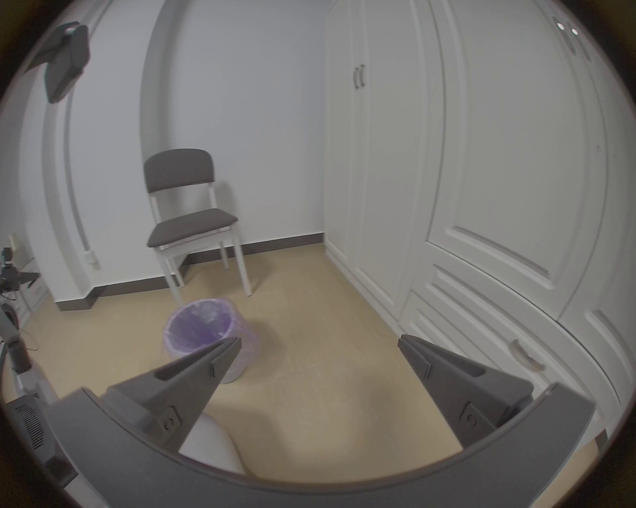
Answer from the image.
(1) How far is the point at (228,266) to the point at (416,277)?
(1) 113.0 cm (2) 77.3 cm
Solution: 1
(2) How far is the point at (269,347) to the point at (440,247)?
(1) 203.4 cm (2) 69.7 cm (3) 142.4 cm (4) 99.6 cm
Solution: 2
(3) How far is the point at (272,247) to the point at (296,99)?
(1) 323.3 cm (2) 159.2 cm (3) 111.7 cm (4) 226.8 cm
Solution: 3
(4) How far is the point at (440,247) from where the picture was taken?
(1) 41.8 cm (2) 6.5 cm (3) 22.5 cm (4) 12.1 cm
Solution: 1
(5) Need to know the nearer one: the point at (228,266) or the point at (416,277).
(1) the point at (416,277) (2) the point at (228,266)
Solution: 1
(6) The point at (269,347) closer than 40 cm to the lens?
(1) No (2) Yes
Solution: 1
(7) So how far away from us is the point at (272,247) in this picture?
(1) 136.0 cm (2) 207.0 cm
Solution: 1
